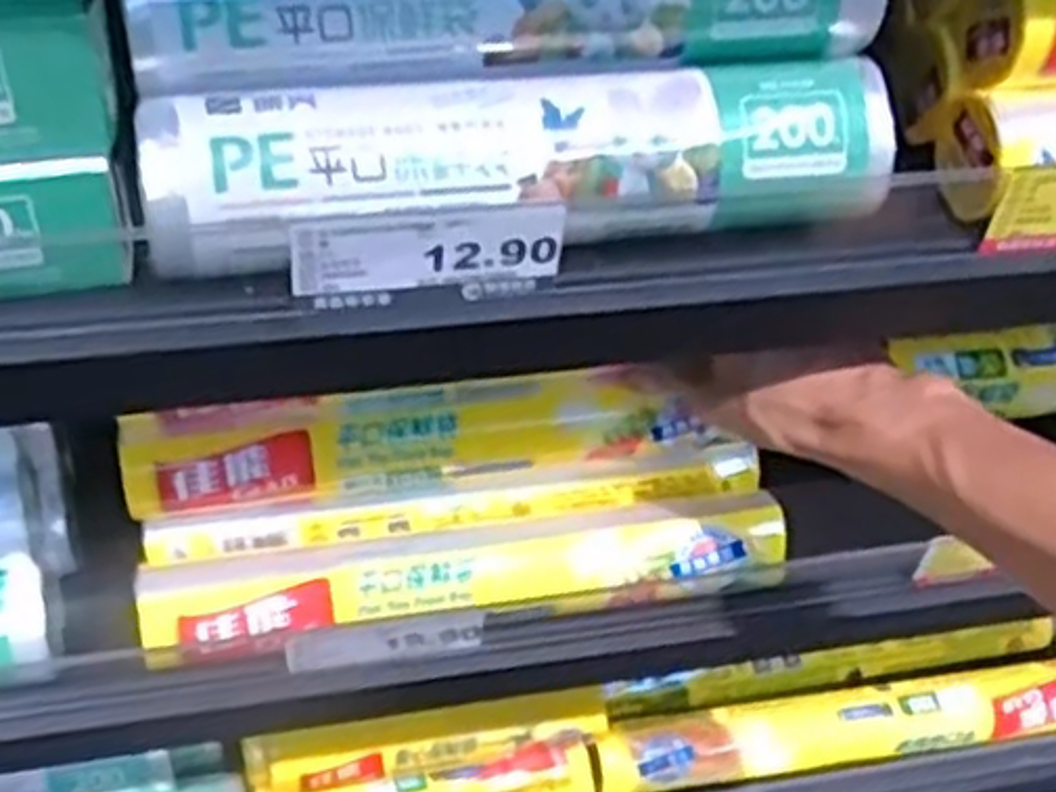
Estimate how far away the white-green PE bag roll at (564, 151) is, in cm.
43.0
